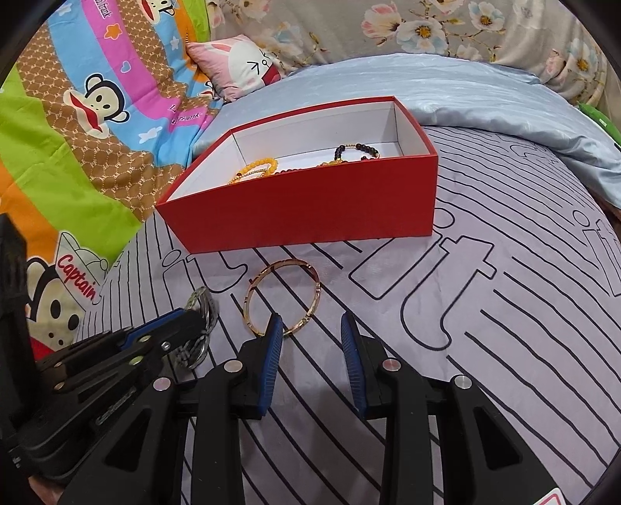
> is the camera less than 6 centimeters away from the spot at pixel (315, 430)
No.
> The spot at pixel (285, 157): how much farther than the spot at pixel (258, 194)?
15.9 centimeters.
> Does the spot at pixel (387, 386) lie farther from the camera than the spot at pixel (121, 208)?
No.
